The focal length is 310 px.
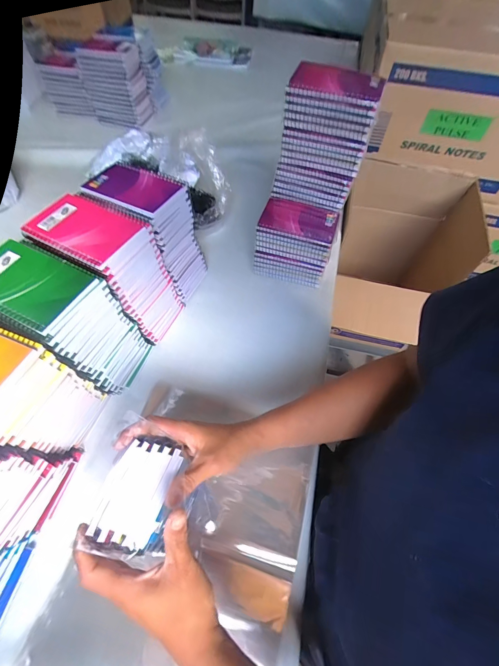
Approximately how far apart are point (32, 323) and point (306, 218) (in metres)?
0.484

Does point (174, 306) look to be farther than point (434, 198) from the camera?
No

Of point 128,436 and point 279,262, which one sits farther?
point 279,262

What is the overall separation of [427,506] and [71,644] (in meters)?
0.396

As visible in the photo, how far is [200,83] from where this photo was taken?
1166 mm

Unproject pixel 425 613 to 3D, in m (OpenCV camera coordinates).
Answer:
(0.100, 0.159, 0.178)

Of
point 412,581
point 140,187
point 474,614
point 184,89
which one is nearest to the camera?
point 474,614

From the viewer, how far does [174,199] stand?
449 mm

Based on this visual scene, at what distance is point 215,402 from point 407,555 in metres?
0.323

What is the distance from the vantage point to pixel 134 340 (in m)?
0.467

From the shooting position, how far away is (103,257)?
0.365 metres

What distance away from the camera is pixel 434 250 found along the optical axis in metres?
1.018

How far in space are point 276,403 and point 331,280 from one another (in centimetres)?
28.0

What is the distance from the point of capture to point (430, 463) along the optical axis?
0.683 ft

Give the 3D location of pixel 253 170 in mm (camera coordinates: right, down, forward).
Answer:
(11, -402, 777)

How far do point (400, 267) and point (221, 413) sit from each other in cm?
91.8

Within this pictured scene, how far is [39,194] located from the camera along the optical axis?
2.392 ft

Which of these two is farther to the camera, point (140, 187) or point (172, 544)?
point (140, 187)

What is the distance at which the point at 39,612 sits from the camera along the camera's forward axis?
34.6cm

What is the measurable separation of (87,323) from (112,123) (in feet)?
2.737

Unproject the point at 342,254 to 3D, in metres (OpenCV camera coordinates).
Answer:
(0.326, -0.274, 1.102)

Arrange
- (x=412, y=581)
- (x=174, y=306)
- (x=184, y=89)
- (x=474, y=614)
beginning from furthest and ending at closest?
(x=184, y=89) → (x=174, y=306) → (x=412, y=581) → (x=474, y=614)

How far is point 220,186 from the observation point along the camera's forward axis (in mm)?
670
